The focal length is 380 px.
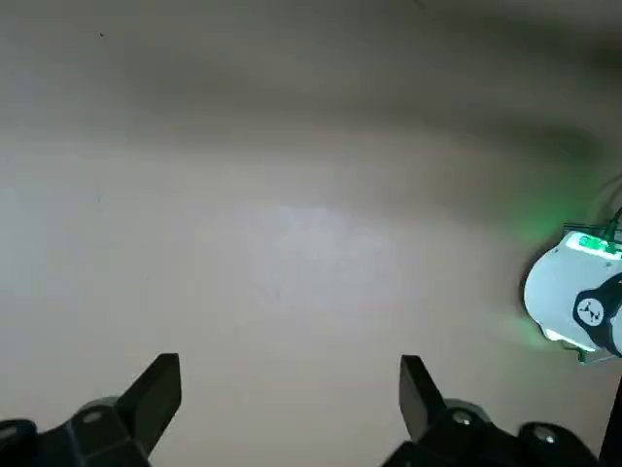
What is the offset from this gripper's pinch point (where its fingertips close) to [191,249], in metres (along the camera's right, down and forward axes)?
(-0.154, -0.036, 0.351)

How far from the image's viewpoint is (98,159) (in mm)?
464

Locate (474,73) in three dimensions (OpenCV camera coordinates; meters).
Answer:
(0.230, -0.234, 0.530)

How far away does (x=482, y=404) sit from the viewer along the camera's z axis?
654 mm

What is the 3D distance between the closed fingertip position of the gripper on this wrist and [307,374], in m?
0.45

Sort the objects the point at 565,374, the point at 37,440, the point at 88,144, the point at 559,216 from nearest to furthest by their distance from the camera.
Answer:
the point at 37,440 → the point at 88,144 → the point at 559,216 → the point at 565,374

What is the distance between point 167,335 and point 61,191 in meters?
0.23

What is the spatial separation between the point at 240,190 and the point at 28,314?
1.044 feet

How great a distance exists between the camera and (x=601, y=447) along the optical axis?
0.73m

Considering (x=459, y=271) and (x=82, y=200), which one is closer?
(x=82, y=200)

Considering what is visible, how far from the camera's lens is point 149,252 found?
1.633 feet

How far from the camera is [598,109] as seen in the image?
1.893 ft

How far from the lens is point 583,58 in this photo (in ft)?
1.82

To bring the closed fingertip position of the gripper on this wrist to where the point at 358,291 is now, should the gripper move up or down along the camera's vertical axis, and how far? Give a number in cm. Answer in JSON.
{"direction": "down", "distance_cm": 2.8}

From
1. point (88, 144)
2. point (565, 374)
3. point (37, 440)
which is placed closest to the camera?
point (37, 440)

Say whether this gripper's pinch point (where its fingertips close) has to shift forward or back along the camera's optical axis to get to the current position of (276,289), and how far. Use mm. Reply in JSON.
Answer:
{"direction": "forward", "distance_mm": 385}

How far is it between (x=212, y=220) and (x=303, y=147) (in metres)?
0.16

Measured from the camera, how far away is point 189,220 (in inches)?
19.65

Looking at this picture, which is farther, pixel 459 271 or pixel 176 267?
pixel 459 271

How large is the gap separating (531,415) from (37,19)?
944mm

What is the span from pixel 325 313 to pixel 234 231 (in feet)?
0.59

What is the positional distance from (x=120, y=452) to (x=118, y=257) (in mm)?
468

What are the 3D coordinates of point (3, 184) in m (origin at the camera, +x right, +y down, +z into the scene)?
(-0.372, -0.066, 0.450)

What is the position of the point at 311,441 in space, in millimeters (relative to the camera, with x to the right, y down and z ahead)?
(-2, 326, 604)

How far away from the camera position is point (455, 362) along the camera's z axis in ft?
2.05

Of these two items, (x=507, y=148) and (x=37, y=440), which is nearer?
(x=37, y=440)

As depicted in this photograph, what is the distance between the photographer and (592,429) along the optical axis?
2.340 feet
